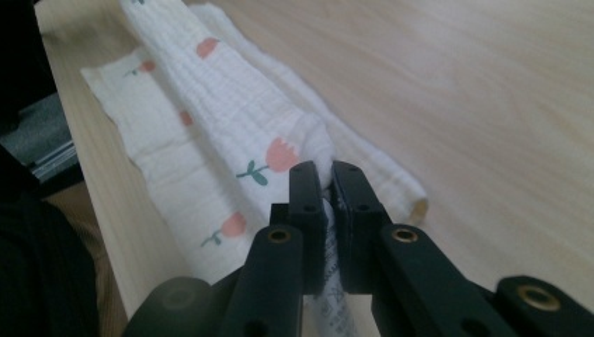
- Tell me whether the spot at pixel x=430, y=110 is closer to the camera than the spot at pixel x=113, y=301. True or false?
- True
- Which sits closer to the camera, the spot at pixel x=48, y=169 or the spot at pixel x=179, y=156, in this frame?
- The spot at pixel x=179, y=156
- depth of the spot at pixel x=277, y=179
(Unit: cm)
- 14.9 cm
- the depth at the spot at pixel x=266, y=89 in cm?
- 19.3 cm
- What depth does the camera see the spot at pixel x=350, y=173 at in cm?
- 9.8 cm
